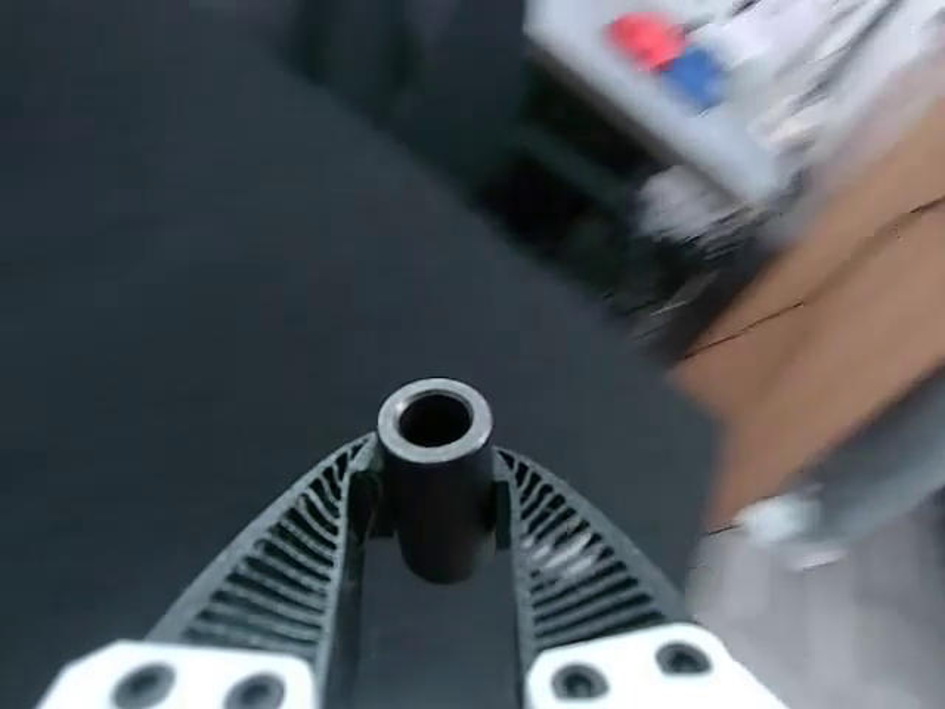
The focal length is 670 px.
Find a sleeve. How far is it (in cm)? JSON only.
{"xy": [439, 495], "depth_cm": 11.5}
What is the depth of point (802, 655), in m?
1.509
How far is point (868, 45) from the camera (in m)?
1.539
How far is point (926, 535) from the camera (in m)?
2.105
